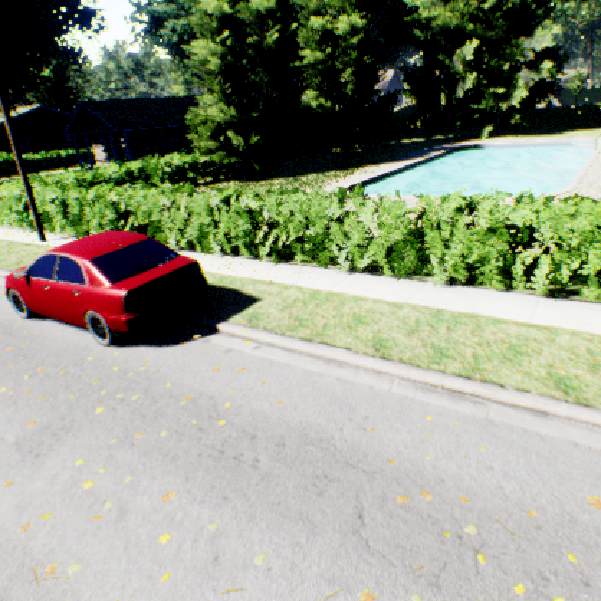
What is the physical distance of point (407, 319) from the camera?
797 centimetres

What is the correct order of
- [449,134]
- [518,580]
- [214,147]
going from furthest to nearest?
[449,134] → [214,147] → [518,580]

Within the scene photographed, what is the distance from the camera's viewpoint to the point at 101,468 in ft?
19.5

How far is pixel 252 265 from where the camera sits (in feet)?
39.1

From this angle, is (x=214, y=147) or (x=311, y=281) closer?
(x=311, y=281)

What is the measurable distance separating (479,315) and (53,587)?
21.1ft

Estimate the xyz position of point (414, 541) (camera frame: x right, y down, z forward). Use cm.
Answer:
(104, 211, 432)

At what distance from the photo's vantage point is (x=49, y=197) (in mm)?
17710

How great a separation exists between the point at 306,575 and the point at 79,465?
321 cm

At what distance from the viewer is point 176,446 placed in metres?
6.07

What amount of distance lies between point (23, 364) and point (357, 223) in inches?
263

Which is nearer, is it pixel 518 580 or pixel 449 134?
pixel 518 580

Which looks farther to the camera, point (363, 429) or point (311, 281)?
point (311, 281)

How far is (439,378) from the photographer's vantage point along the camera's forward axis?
628 cm

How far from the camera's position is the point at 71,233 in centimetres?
1814

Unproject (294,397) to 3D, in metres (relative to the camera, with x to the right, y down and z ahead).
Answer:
(-0.05, 1.29, 6.61)

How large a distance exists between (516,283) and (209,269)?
7.37m

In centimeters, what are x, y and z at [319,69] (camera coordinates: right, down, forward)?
(139, -1655, 3108)

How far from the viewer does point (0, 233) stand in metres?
19.7

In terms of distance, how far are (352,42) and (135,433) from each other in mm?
35578

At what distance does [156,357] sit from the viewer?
8288 mm

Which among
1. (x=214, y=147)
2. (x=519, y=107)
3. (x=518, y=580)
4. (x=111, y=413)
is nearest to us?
(x=518, y=580)

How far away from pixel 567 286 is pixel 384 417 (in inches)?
204
